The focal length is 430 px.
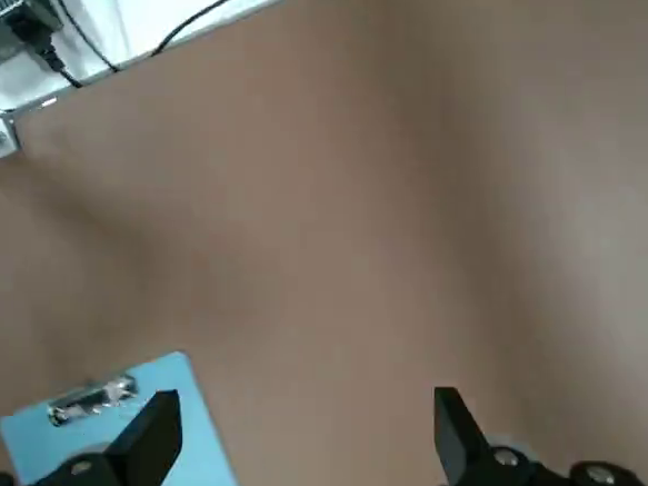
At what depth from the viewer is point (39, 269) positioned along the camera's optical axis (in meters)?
0.48

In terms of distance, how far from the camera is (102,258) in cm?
47.9

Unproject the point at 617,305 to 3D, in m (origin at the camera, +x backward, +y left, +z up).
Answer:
(-0.454, -0.317, -0.067)

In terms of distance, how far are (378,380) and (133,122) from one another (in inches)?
15.29

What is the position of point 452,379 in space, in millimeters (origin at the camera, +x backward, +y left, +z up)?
(-462, -140, -148)

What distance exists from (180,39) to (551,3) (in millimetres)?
406

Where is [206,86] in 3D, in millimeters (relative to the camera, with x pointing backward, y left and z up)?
(-471, 128, 171)

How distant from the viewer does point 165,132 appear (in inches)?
18.63

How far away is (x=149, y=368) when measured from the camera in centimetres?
47.6

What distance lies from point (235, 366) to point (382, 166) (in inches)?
10.65

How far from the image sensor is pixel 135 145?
475 millimetres

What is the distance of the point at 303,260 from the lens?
1.536 ft

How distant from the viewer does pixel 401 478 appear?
0.46 m

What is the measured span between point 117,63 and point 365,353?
418 millimetres

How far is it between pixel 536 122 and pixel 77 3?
52.0 cm

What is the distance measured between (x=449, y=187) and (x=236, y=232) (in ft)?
0.78

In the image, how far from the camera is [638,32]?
451 millimetres

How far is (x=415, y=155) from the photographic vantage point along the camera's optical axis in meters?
0.46
